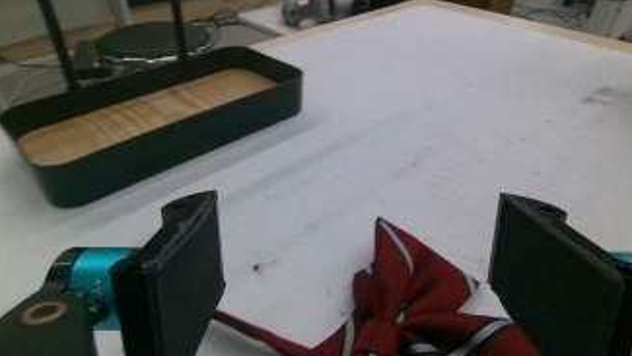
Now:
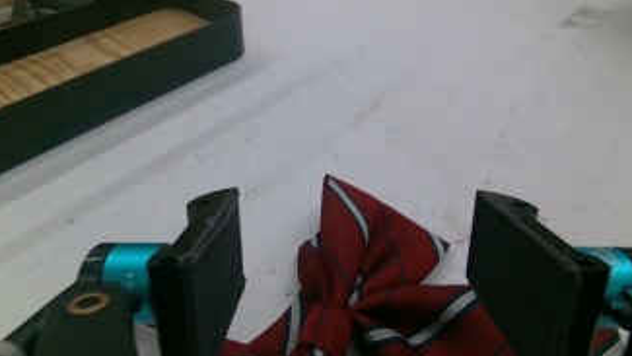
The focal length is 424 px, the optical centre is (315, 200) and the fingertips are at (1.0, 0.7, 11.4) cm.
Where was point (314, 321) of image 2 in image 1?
[369, 332]
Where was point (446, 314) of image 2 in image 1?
[476, 337]
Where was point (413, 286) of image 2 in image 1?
[449, 313]
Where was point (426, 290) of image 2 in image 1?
[461, 317]
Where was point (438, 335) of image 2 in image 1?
[470, 355]
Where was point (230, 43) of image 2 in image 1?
[291, 102]
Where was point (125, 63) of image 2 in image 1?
[205, 114]
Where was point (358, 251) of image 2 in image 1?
[405, 281]
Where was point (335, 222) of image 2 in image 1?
[386, 255]
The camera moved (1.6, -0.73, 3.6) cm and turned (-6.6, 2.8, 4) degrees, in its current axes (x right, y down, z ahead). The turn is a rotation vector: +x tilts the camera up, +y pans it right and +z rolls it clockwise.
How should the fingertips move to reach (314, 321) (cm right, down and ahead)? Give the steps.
In image 1: (369, 332)
Lens distortion: small
With the camera's turn undone = (369, 332) rotated by (6.6, -2.8, -4) degrees = (354, 276)
Shift in y = 276 − 321 = -45 px
Pixels from centre = 276 − 200 = 76 px
Depth = (focal length × move down − pixels from centre × move ahead) ÷ shift = (424 × (-0.73) − 76 × 3.6) ÷ (-45) = (-309.52 − 273.6) ÷ (-45) = -583.12 ÷ (-45) = 13.0 cm
Right of the camera = (x − centre x) × depth ÷ focal length = (314 − 315) × 13.0 ÷ 424 = 0.0 cm
Down from the camera = (y − centre y) × depth ÷ focal length = (321 − 200) × 13.0 ÷ 424 = 3.7 cm
From the fingertips = (right, down, depth) − fingertips = (0.0, 3.7, 13.0) − (1.0, 0.7, 11.4) = (-1.0, 3.0, 1.6) cm
If I closed now, would that point be between the fingertips? no
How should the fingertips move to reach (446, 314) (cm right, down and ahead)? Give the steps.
In image 1: (476, 337)
Lens distortion: small
With the camera's turn undone = (476, 337) rotated by (6.6, -2.8, -4) degrees = (456, 273)
Shift in y = 273 − 314 = -41 px
Pixels from centre = 273 − 200 = 73 px
Depth = (focal length × move down − pixels from centre × move ahead) ÷ shift = (424 × (-0.73) − 73 × 3.6) ÷ (-41) = (-309.52 − 262.8) ÷ (-41) = -572.32 ÷ (-41) = 14.0 cm
Right of the camera = (x − centre x) × depth ÷ focal length = (446 − 315) × 14.0 ÷ 424 = 4.3 cm
Down from the camera = (y − centre y) × depth ÷ focal length = (314 − 200) × 14.0 ÷ 424 = 3.8 cm
From the fingertips = (right, down, depth) − fingertips = (4.3, 3.8, 14.0) − (1.0, 0.7, 11.4) = (3.3, 3.1, 2.6) cm
If I closed now, would that point be between the fingertips? no
